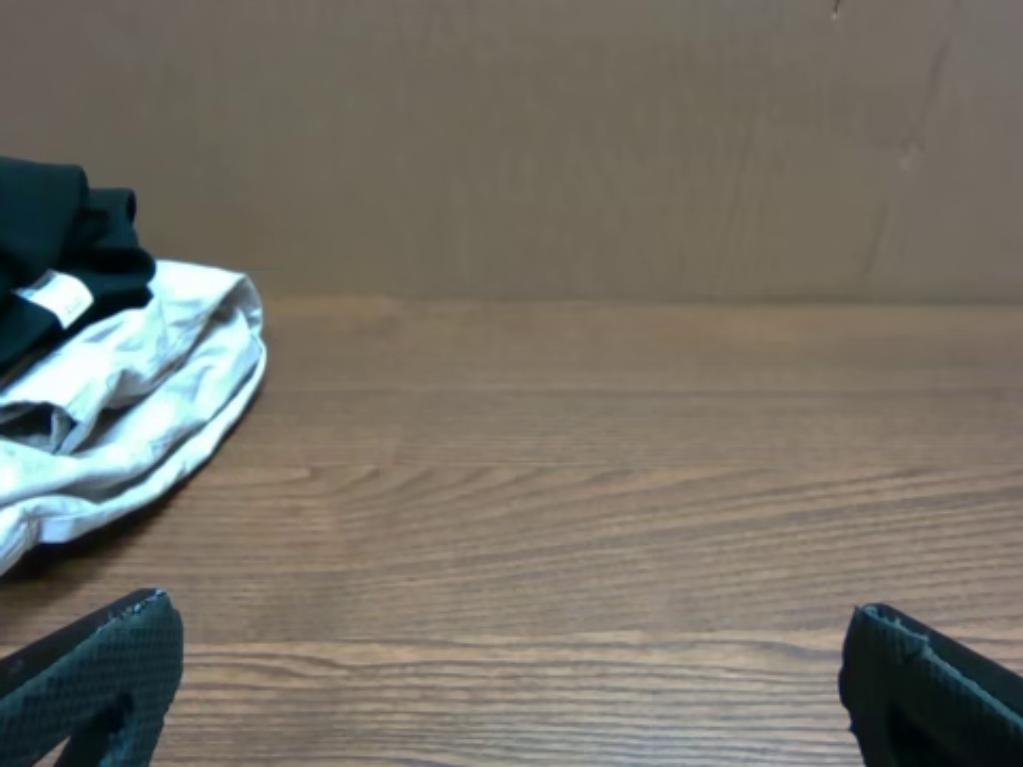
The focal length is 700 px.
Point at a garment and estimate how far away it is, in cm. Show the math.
Pixel: (73, 439)
Endpoints: (8, 377), (92, 528)
Size in pixels = √((92 - 8)² + (528 - 377)²) = 173 px
True size ≈ 7.8 cm
Distance = focal length · true size / size in pixels = 700 · 7.8 / 173 = 31.6 cm
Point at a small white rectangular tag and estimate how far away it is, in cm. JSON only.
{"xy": [58, 290], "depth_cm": 33.3}
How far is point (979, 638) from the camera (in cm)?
31.1
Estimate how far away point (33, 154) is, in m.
0.53
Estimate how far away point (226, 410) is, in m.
0.42
